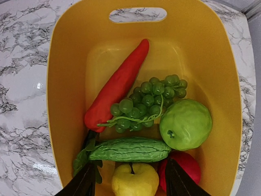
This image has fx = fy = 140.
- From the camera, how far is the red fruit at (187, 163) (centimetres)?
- 18.6 cm.
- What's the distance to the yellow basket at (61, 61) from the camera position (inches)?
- 5.9 in.
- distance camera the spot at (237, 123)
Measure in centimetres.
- 13.0 cm.
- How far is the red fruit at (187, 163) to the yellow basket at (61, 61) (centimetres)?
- 22.6 cm.
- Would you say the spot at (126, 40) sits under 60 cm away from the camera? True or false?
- True.
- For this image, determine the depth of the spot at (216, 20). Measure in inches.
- 5.3 in.
